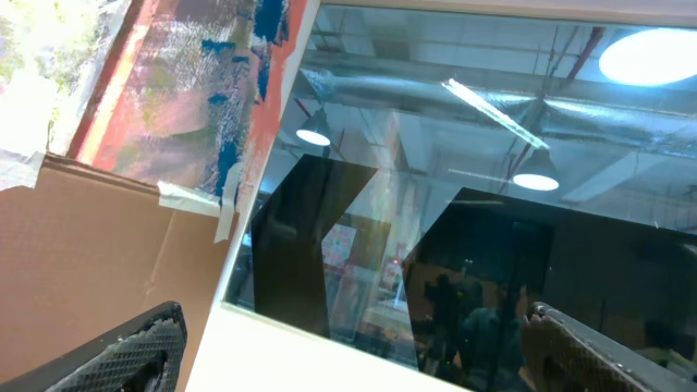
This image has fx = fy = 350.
Tell me if the surface at (167, 115) is beyond 10 inches from the camera. Answer yes or no. Yes
What distance separates the surface at (511, 129) from the camera? It's roughly 31.2 inches from the lens.
depth of the surface at (297, 150) I'd estimate 35.7 inches.
